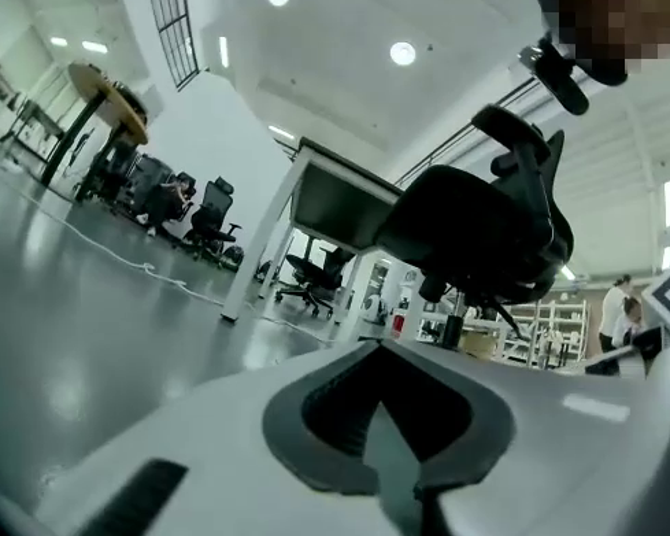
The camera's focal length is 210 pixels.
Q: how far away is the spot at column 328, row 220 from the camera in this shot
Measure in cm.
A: 151.2 cm.
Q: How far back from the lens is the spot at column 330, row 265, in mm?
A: 2180 mm.
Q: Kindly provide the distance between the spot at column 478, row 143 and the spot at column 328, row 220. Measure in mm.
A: 2360 mm.
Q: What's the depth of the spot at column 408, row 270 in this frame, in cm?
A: 298.9 cm.
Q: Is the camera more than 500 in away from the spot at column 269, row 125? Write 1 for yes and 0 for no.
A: 0
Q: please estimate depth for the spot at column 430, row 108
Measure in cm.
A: 433.2 cm.
